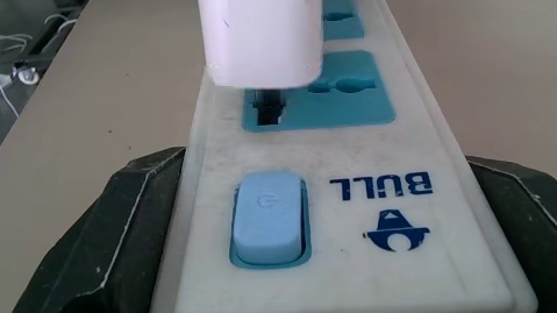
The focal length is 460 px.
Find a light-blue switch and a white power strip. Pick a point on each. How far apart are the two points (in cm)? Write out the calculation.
Light-blue switch: pixel (268, 221), depth ≈ 7.2 cm
White power strip: pixel (412, 263), depth ≈ 6.7 cm
Difference across the image ≈ 2.2 cm
Depth difference = 7.2 - 6.7 = 0.5 cm
Straight-line distance = √(difference across the image² + depth difference²) = √(2.2² + 0.5²) = 2.3 cm
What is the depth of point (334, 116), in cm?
9.6
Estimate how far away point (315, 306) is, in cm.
6.3
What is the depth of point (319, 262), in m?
0.069
